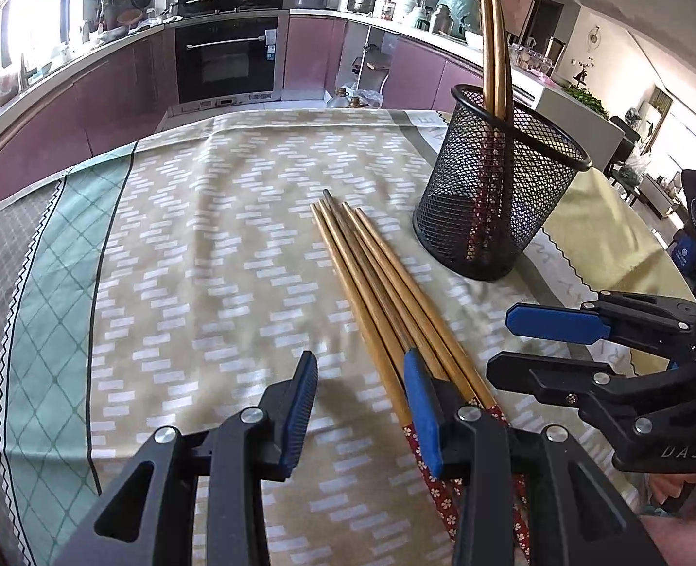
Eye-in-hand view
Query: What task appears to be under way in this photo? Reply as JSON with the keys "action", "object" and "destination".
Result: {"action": "pick up and place", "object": "chopsticks", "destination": "black mesh cup"}
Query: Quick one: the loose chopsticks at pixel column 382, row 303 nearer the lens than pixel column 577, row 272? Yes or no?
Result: yes
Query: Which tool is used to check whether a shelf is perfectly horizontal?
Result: A spirit level
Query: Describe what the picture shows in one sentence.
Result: Black grippers with blue pads reach over several wooden chopsticks lying on a patterned tablecloth, beside a black mesh cup that holds more of them, with a kitchen behind.
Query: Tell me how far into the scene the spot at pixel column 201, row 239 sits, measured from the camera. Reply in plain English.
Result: Depth: 16.3 centimetres.
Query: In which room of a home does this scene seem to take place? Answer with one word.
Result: Kitchen
